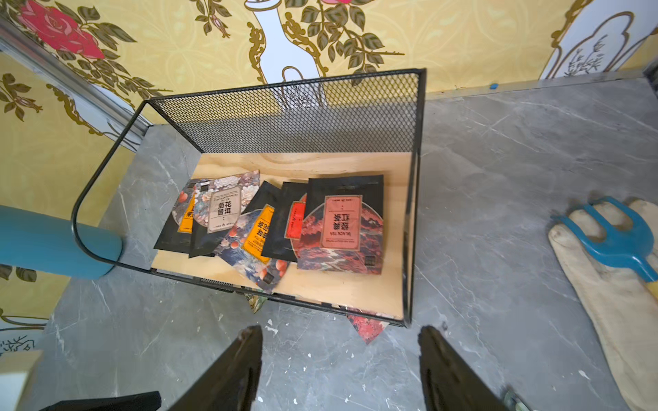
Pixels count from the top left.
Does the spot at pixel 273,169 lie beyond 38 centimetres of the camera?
No.
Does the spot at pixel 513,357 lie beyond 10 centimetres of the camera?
Yes.
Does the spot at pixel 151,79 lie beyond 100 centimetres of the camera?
No.
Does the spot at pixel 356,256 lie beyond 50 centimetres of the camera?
No.
